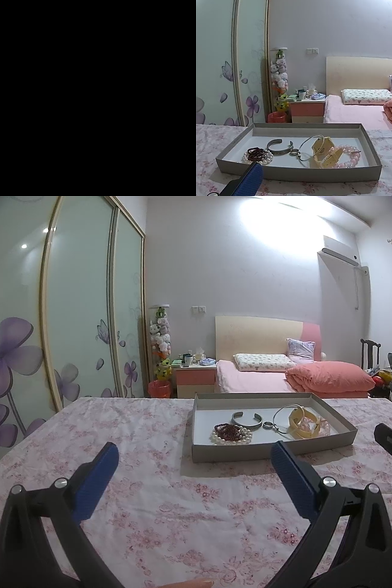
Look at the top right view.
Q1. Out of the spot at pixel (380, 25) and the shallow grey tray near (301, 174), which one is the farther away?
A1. the spot at pixel (380, 25)

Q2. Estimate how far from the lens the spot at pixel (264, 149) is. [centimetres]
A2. around 36 centimeters

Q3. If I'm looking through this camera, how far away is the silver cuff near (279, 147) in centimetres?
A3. around 38 centimeters

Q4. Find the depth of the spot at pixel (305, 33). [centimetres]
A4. around 219 centimeters

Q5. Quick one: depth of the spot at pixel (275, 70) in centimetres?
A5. around 218 centimeters

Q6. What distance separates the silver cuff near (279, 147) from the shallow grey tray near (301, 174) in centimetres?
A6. around 15 centimeters

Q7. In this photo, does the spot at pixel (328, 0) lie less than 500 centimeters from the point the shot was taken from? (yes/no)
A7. yes

